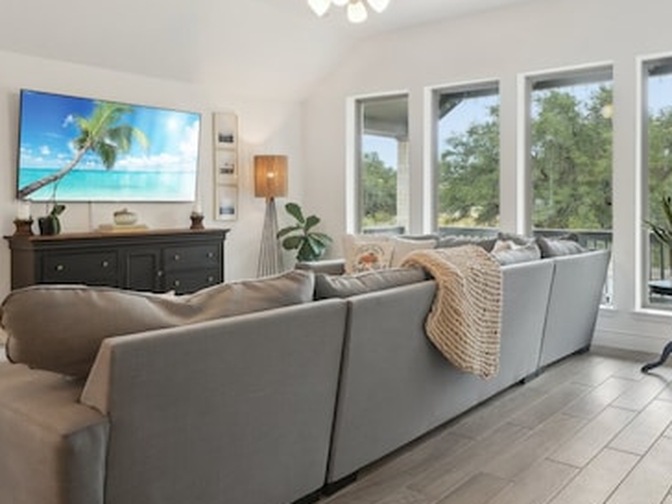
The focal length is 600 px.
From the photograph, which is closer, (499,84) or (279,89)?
(499,84)

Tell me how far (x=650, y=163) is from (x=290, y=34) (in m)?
3.44

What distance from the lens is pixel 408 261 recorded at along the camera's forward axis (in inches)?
112

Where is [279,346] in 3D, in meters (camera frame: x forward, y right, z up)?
(2.06, -0.18, -0.31)

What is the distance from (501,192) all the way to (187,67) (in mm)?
3042

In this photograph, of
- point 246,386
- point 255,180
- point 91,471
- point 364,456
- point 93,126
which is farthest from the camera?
point 255,180

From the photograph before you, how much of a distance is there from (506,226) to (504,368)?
2053mm

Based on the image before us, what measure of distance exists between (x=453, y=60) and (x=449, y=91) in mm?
347

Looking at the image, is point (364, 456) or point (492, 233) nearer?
point (364, 456)

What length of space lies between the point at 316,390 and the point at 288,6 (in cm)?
404

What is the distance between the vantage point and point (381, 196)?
6.34 meters

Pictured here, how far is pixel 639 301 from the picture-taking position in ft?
14.4

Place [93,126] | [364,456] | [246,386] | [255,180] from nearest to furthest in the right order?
[246,386] → [364,456] → [93,126] → [255,180]

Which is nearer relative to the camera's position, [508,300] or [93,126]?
[508,300]

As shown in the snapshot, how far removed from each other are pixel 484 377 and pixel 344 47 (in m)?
4.34

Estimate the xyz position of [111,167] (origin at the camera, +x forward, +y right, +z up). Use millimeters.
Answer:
(5168, -1819, 719)

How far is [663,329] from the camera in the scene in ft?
13.9

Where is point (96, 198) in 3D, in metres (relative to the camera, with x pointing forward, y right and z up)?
(5.14, -1.91, 0.46)

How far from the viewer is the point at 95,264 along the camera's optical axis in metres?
4.75

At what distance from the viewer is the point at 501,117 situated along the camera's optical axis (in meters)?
5.07

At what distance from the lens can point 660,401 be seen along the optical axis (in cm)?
328

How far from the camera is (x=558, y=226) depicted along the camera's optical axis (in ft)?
16.3

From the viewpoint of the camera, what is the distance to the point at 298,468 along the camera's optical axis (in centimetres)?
224
